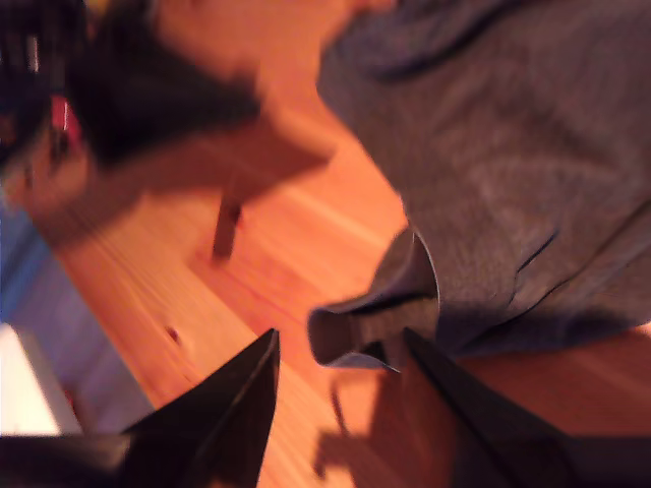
### Need to know the nearer one: the point at <161, 353> or the underwear seen at <510, 173>. Use a full sentence.
When the point at <161, 353> and the underwear seen at <510, 173> are compared by distance to the camera, the closer is the underwear seen at <510, 173>.

### Say how much deeper the point at <357, 321> sits than the point at <448, 334>. Give it in mm. Use a full sentence.
Taking the point at <448, 334> as the reference, the point at <357, 321> is farther away by 49mm.

### how about the point at <115, 328>, is it farther than 190mm from the camera
(yes/no)
yes

